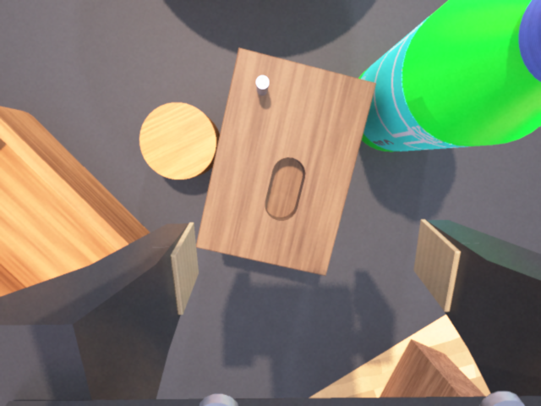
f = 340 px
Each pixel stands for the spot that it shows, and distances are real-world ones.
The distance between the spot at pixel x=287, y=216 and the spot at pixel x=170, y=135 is 8.3 cm.
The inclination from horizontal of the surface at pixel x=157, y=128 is 0°.
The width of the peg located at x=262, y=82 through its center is 0.5 cm.
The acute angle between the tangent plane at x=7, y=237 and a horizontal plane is 0°.
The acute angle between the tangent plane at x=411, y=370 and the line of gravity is 0°.
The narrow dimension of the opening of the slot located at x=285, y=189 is 1.6 cm.
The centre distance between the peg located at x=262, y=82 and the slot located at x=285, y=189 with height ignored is 4.7 cm.
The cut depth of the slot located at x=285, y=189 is 1.0 cm.
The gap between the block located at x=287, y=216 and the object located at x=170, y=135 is 0.6 cm.
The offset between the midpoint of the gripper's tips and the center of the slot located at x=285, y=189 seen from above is 1.4 cm.
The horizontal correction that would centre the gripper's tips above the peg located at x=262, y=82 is 6.0 cm.
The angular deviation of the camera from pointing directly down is 7°.
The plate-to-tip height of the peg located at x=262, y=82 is 1.5 cm.
